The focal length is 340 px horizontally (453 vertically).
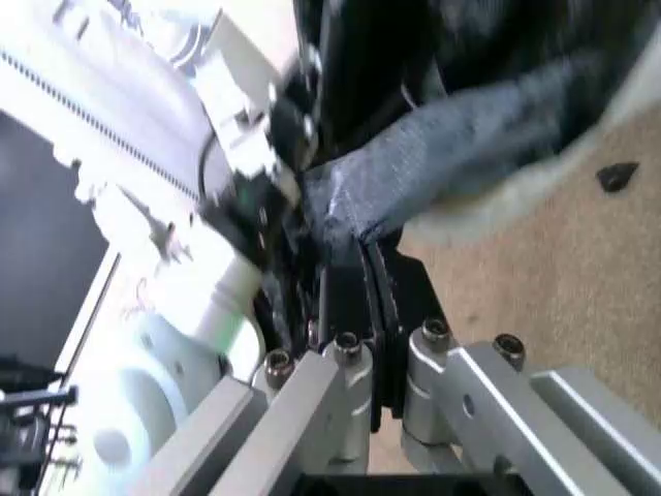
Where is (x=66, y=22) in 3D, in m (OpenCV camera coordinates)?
(-0.831, -0.548, 1.065)

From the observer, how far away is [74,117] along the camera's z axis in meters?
1.090

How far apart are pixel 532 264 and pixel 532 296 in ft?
0.144

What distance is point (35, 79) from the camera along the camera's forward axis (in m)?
1.026

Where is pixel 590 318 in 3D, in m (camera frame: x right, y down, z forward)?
(0.372, 0.072, 0.466)

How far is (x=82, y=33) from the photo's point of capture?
108.9cm

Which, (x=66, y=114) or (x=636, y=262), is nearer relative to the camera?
(x=636, y=262)

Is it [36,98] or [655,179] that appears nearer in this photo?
[655,179]

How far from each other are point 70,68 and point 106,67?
0.331 ft

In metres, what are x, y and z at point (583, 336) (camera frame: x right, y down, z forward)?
(0.361, 0.090, 0.465)

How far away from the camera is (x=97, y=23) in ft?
3.655

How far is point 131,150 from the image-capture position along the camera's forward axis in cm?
117.7

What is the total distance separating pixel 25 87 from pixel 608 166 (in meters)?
1.496

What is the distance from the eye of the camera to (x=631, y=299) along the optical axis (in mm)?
440

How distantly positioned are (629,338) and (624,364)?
0.027m

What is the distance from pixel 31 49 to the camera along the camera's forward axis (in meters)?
1.019

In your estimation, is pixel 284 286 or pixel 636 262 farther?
pixel 284 286

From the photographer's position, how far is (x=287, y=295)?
859 mm

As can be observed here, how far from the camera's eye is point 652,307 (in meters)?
0.421

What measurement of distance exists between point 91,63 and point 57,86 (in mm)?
116

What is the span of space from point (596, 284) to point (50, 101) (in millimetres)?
1451
